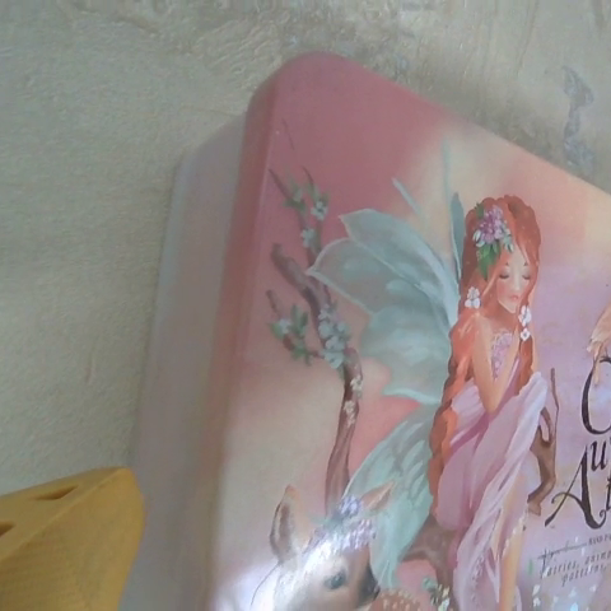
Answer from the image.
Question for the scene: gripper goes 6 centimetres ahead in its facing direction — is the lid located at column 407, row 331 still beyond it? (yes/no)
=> No
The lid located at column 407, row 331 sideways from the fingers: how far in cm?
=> 0.5 right
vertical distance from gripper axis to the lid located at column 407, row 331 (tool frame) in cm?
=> 1.4 up
